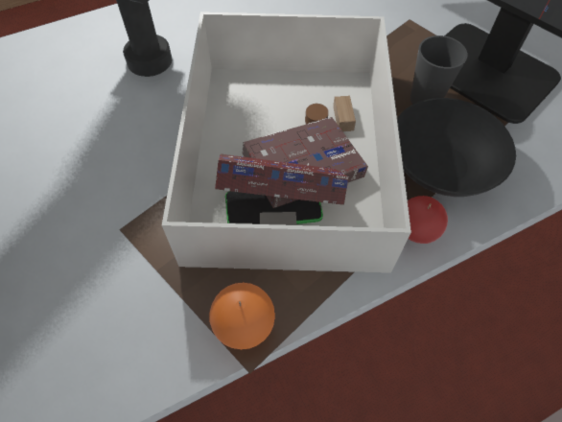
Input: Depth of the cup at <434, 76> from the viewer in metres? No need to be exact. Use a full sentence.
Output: The estimated depth of the cup at <434, 76> from the camera is 0.76 m.
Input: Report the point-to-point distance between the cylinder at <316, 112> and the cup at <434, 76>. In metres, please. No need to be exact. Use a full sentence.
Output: The segment joining the cylinder at <316, 112> and the cup at <434, 76> has a length of 0.20 m.
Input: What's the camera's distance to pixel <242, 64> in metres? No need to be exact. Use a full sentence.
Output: The estimated depth of pixel <242, 64> from the camera is 0.88 m.
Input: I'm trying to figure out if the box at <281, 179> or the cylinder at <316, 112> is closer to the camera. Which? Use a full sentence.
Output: Of the box at <281, 179> and the cylinder at <316, 112>, the lower depth value goes to the box.
